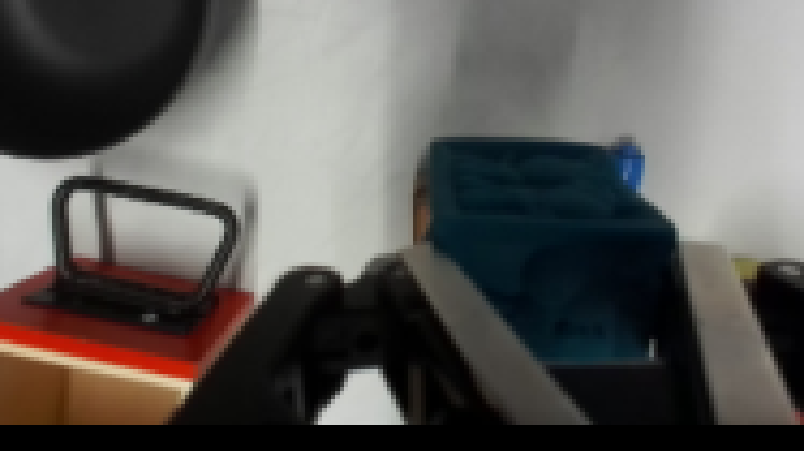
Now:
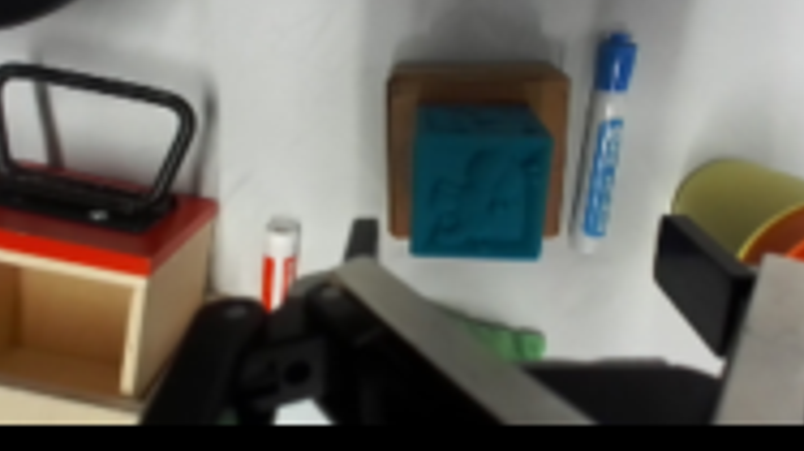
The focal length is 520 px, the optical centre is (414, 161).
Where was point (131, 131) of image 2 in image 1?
[177, 232]
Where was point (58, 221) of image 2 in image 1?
[112, 324]
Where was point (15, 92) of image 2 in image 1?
[78, 203]
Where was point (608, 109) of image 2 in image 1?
hidden
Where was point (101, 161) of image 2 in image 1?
[148, 259]
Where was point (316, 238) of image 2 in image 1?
hidden
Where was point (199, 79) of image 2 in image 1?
[242, 187]
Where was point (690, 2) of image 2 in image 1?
[690, 115]
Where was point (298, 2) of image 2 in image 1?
[333, 118]
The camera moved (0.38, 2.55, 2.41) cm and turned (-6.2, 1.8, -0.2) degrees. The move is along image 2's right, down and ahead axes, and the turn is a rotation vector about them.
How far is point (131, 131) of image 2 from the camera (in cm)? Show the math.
Match in image 1: (177, 232)
Lens distortion: small
Corrected for the turn = (177, 232) rotated by (6.2, -1.8, 0.2) degrees = (159, 175)
Disparity in y = 175 - 131 = 44 px
Pixels from centre = 175 - 161 = 14 px
Depth = (focal length * move down - pixels from centre * move ahead) / disparity = (520 * 2.55 - 14 * 2.41) / 44 = (1326 - 33.74) / 44 = 1292.26 / 44 = 29.4 cm
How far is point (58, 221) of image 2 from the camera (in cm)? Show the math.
Match in image 1: (112, 324)
Lens distortion: small
Corrected for the turn = (112, 324) rotated by (6.2, -1.8, 0.2) degrees = (98, 265)
Disparity in y = 265 - 221 = 44 px
Pixels from centre = 265 - 161 = 104 px
Depth = (focal length * move down - pixels from centre * move ahead) / disparity = (520 * 2.55 - 104 * 2.41) / 44 = (1326 - 250.64) / 44 = 1075.36 / 44 = 24.4 cm
